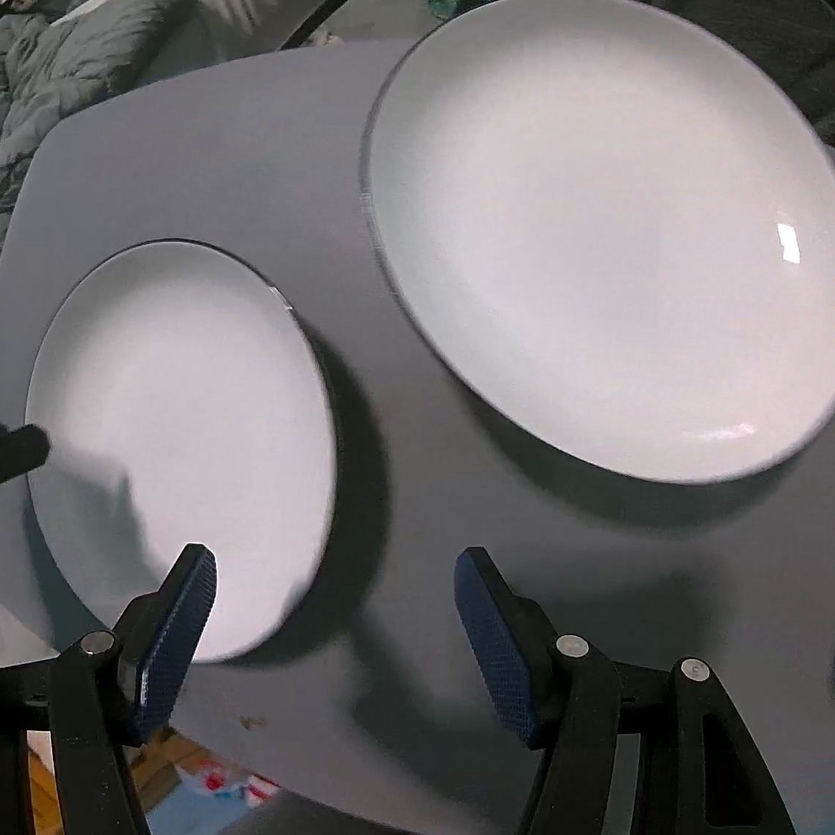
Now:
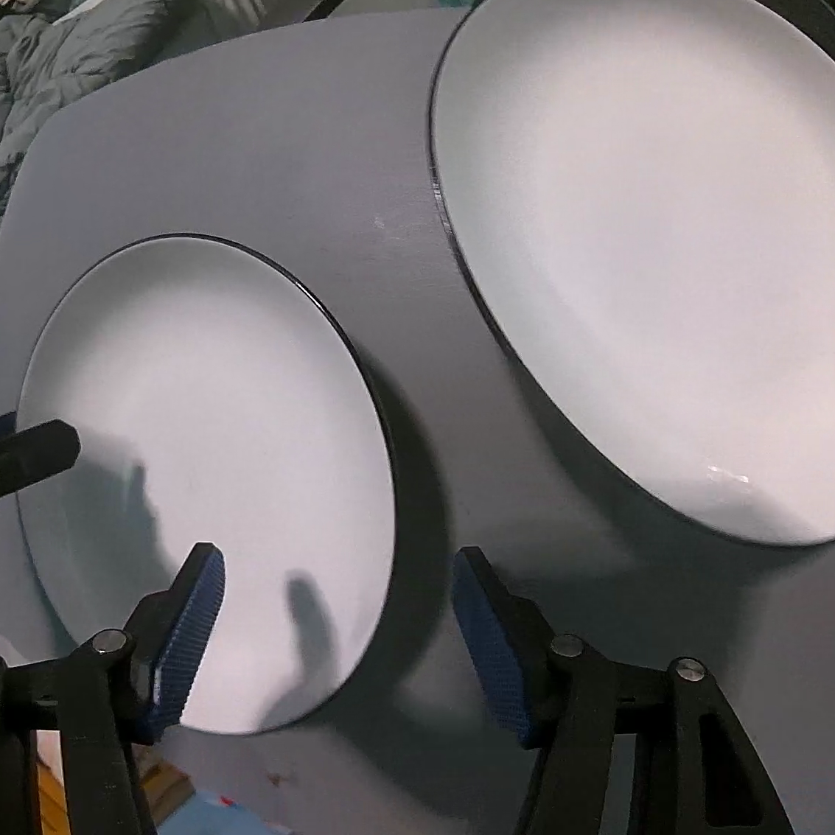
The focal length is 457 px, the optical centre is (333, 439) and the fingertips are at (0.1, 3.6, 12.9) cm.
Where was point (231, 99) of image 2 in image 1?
[215, 120]
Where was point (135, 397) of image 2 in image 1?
[127, 390]
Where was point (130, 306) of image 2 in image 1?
[124, 304]
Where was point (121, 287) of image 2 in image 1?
[118, 287]
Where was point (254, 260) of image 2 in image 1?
[234, 263]
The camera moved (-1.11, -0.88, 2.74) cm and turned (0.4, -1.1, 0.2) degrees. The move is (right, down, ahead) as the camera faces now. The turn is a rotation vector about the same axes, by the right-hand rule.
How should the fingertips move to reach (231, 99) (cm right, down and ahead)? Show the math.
In image 1: (215, 120)
Lens distortion: too large to triangulate
Depth: about 14.3 cm
Right of the camera: about -4.1 cm
Down from the camera: about -13.7 cm
Offset = (right, down, depth) - fingertips = (-4.1, -13.7, 14.3) - (0.1, 3.6, 12.9) = (-4.2, -17.3, 1.4) cm
Between the fingers? no
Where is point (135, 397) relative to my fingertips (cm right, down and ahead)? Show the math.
In image 1: (127, 390)
Lens distortion: small
Without the rotation = (127, 390) rotated by (-0.4, 1.1, -0.2) degrees = (137, 394)
Parallax in y = 394 - 397 = -3 px, too small to triangulate
Depth: about 15.2 cm
Right of the camera: about -7.1 cm
Down from the camera: about -1.5 cm
Offset = (right, down, depth) - fingertips = (-7.1, -1.5, 15.2) - (0.1, 3.6, 12.9) = (-7.2, -5.1, 2.3) cm
Between the fingers? no
